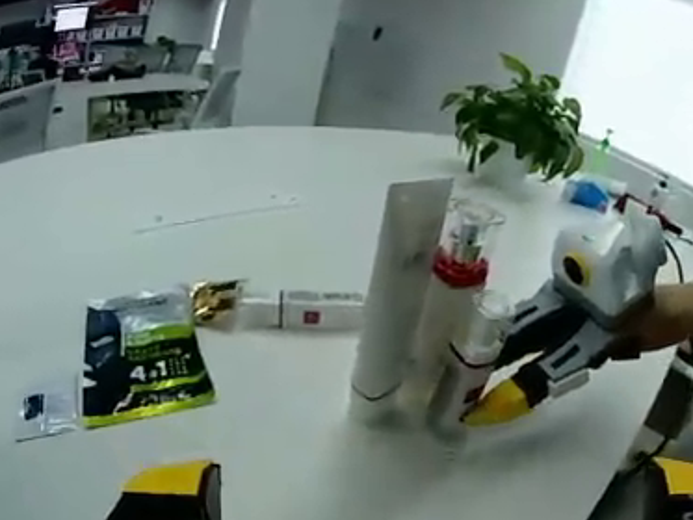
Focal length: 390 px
Query: distance camera the spot at pixel <381, 383>
Options: 26.5 cm | 44.2 cm
Result: 26.5 cm
Query: Find out if the spot at pixel <411, 38> is farther than 200 cm from the camera
Options: Yes | No
Result: Yes
Query: Is the spot at pixel <402, 28> or the spot at pixel <662, 32> the nearer one?
Options: the spot at pixel <662, 32> | the spot at pixel <402, 28>
Result: the spot at pixel <662, 32>
